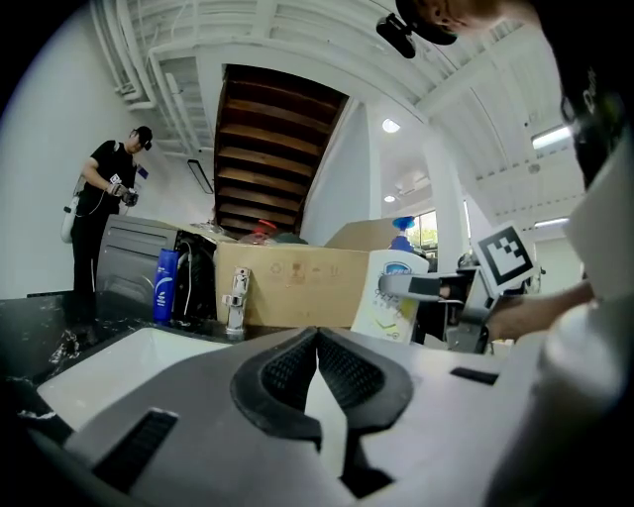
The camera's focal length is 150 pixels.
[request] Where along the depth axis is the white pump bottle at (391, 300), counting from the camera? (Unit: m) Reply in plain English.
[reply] Depth: 0.19 m.
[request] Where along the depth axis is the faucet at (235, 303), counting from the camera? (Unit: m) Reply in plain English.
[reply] Depth: 0.27 m.
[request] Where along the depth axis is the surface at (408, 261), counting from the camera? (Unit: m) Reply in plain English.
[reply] Depth: 0.19 m.
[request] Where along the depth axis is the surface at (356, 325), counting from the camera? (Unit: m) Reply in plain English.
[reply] Depth: 0.22 m.
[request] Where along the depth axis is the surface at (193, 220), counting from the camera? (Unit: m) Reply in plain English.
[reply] Depth: 2.76 m.
